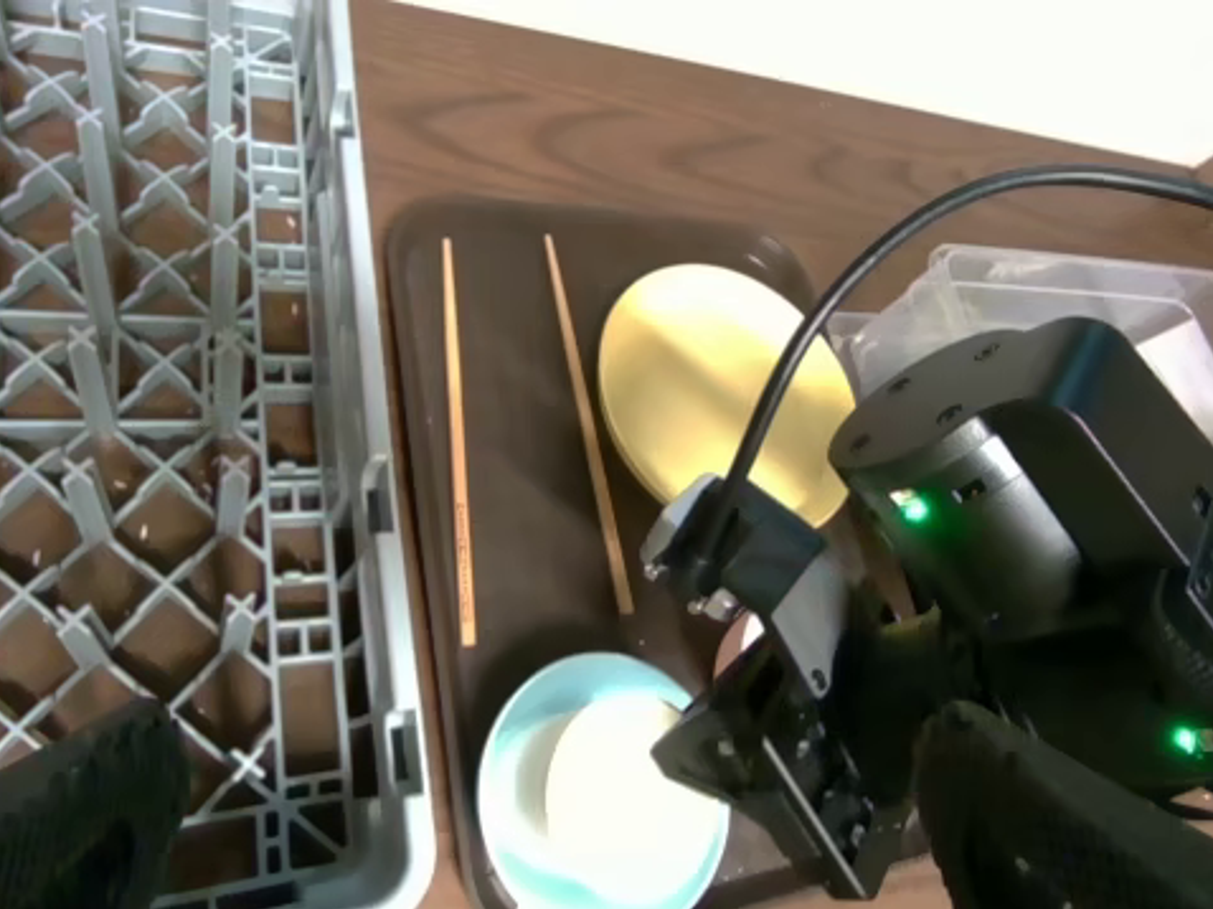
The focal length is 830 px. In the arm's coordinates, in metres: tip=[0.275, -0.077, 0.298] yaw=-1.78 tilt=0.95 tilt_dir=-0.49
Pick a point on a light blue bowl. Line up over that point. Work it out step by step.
Light blue bowl: at (590, 676)
Spot straight below the gripper: (279, 811)
Gap right in the picture ≈ 0.130 m
Gap up in the picture ≈ 0.061 m
Picture right, in the arm's axes = (cos(yaw), sin(yaw)) = (cos(-1.78), sin(-1.78)) = (-0.208, -0.978)
Picture up, in the arm's axes = (-sin(yaw), cos(yaw)) = (0.978, -0.208)
Move = gap right * picture right + gap up * picture up = 0.130 * (-0.208, -0.978) + 0.061 * (0.978, -0.208) = (0.033, -0.140) m
Target = tip + move = (0.275, -0.077) + (0.033, -0.140) = (0.308, -0.217) m
Distance to move = sqrt(0.033^2 + (-0.140)^2) = 0.144 m
Already lined up (within 0.02 m)? 0.144 >= 0.02, so no
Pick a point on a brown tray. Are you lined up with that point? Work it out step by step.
Brown tray: at (549, 618)
Spot straight below the gripper: (279, 811)
Gap right in the picture ≈ 0.124 m
Gap up in the picture ≈ 0.097 m
Picture right, in the arm's axes = (cos(yaw), sin(yaw)) = (cos(-1.78), sin(-1.78)) = (-0.208, -0.978)
Picture up, in the arm's axes = (-sin(yaw), cos(yaw)) = (0.978, -0.208)
Move = gap right * picture right + gap up * picture up = 0.124 * (-0.208, -0.978) + 0.097 * (0.978, -0.208) = (0.069, -0.141) m
Target = tip + move = (0.275, -0.077) + (0.069, -0.141) = (0.344, -0.218) m
Distance to move = sqrt(0.069^2 + (-0.141)^2) = 0.157 m
Lined up (within 0.02 m)? 0.157 >= 0.02, so no
